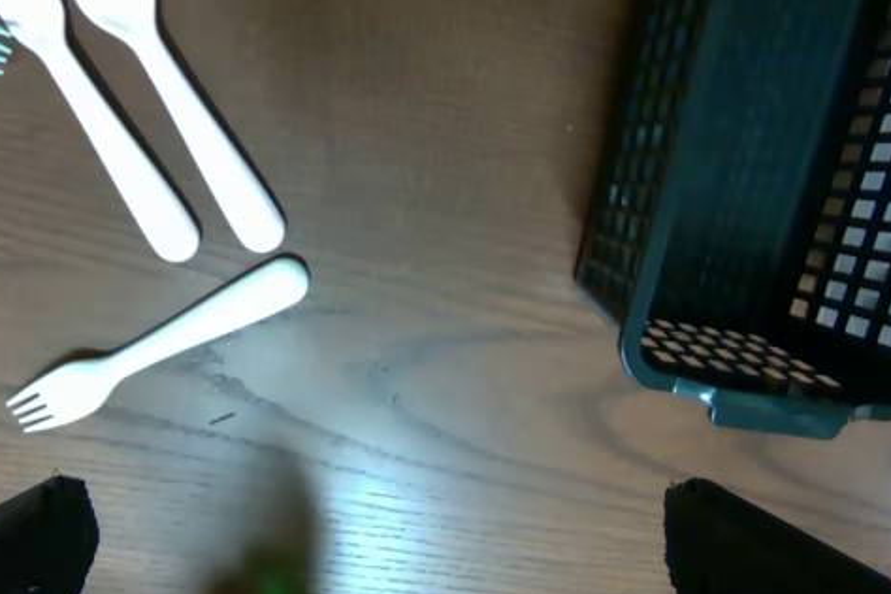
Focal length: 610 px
How far off is the spoon from the fingertips in each gripper direction, in metres? Round it. 0.09 m to the left, 0.03 m up, 0.21 m forward
is it lined up with the small fork @ (149, 342) within 0.05 m or not no
Which is closer to the end-of-arm tool, the longer fork @ (80, 104) or the black container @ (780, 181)? the longer fork
